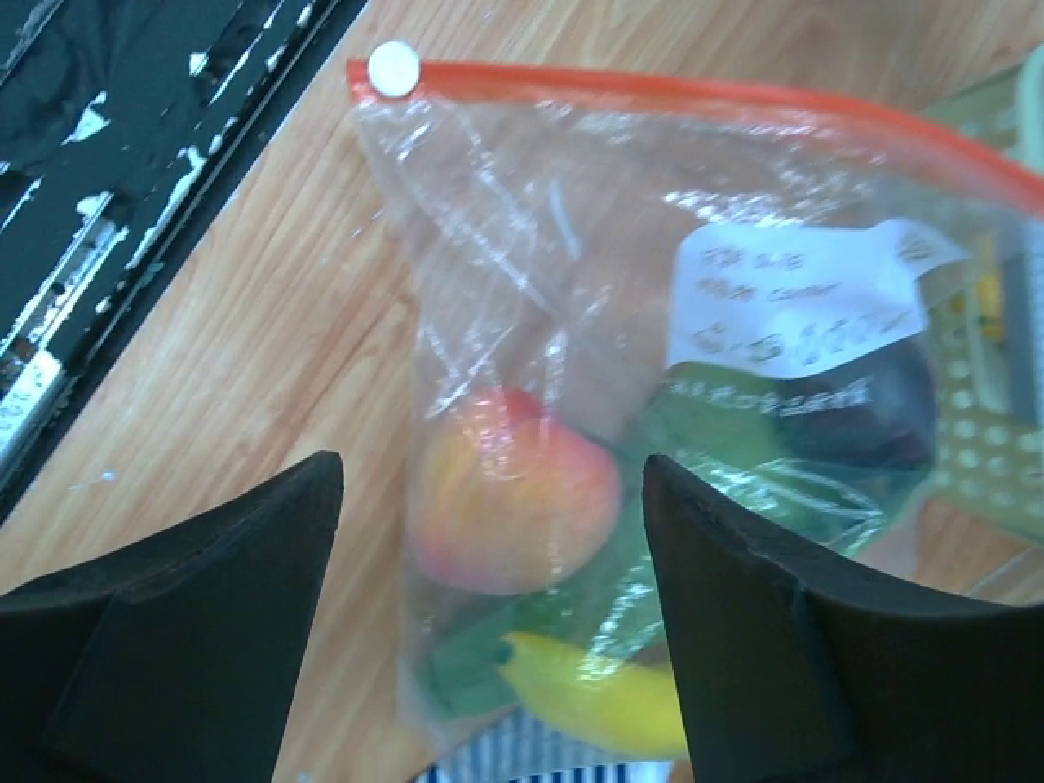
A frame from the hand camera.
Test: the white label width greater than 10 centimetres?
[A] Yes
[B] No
B
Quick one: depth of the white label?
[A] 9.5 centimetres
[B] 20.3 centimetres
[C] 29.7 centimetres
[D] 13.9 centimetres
B
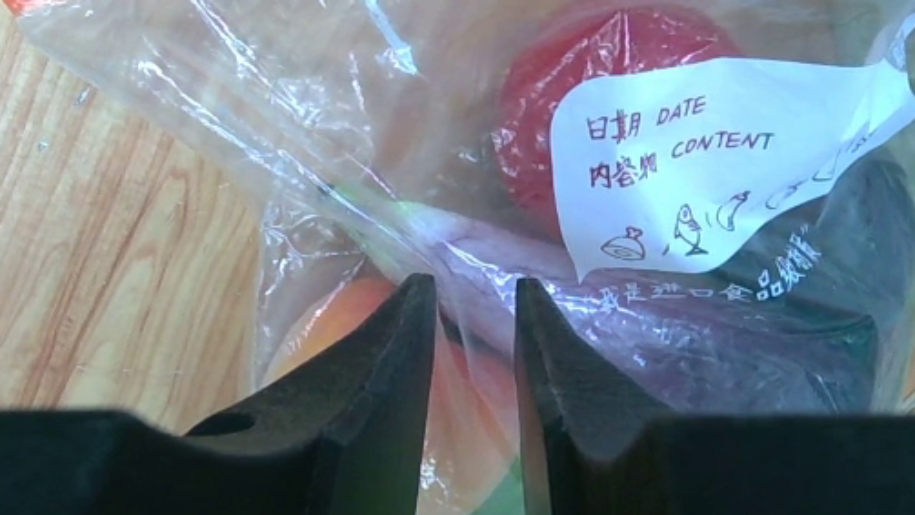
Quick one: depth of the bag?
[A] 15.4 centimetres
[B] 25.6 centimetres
A
